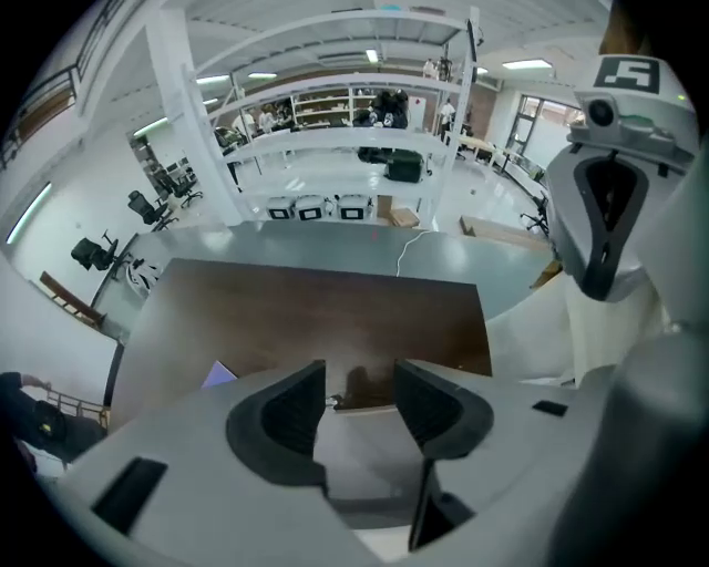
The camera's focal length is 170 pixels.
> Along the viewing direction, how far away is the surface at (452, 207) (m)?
2.196 m
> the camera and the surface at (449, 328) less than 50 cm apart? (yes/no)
yes
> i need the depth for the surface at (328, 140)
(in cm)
102.1 cm
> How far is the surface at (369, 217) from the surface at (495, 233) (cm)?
156.3 cm
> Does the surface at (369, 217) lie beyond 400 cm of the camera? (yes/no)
no
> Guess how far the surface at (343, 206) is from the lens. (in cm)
163.9 cm
